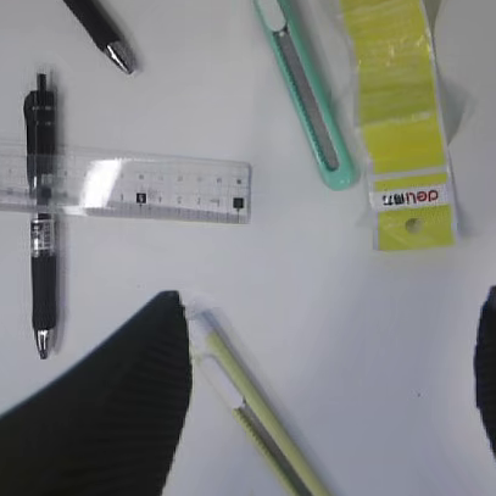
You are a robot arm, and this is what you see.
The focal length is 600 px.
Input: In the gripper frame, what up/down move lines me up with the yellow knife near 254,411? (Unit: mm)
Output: Down 147 mm.
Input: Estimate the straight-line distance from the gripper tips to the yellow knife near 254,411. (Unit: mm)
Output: ~192 mm.
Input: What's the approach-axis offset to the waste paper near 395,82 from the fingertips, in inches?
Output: ~6.4 in.
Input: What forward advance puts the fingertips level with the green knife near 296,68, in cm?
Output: ~17.4 cm.
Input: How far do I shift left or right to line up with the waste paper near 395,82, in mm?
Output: Right 33 mm.
